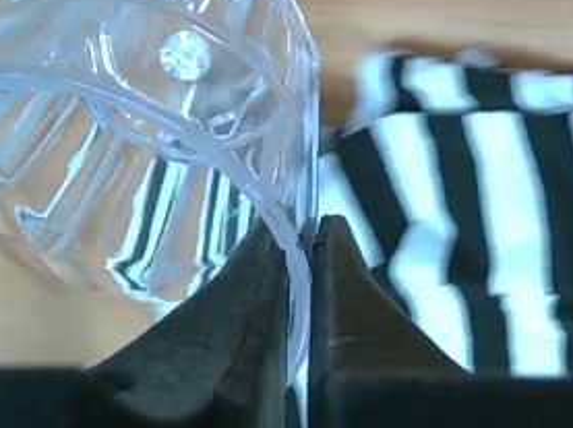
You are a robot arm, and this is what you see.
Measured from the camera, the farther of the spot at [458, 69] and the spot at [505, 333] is the spot at [505, 333].
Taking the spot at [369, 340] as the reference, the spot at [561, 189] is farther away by 16.5 cm.
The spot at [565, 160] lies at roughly 24.9 cm from the camera.
